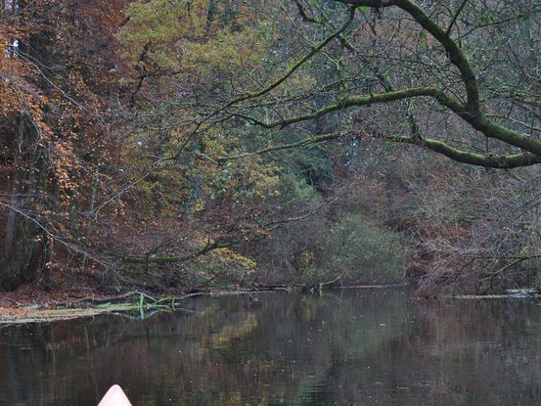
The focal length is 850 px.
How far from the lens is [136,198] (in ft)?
73.2

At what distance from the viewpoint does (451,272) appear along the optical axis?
19452mm

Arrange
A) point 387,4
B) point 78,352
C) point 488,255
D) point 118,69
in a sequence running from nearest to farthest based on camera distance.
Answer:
point 387,4
point 78,352
point 488,255
point 118,69

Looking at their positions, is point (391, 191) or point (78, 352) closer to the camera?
point (78, 352)

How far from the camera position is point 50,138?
1640 centimetres

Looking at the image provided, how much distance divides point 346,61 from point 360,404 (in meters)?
3.71

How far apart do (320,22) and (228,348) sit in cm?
590

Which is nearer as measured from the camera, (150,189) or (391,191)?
(150,189)

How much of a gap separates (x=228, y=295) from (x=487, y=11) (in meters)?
18.3

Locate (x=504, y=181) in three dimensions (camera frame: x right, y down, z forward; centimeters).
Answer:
(484, -44, 1790)

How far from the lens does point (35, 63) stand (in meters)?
18.4

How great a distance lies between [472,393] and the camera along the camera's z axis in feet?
28.9

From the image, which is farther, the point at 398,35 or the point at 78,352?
the point at 78,352

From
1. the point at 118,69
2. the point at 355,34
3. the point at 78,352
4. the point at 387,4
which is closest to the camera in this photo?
the point at 387,4

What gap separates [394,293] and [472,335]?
12617mm

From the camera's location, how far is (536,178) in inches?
462

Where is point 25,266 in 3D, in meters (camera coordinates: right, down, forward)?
(-5.80, 1.51, 20.00)

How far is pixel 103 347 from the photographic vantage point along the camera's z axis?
1292 centimetres

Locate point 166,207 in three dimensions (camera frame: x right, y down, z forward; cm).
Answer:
(-283, 13, 2317)

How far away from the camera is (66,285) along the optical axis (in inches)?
834

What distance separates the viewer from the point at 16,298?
1896 centimetres

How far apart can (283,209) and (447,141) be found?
1334 centimetres

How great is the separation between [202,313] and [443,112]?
10.8 meters
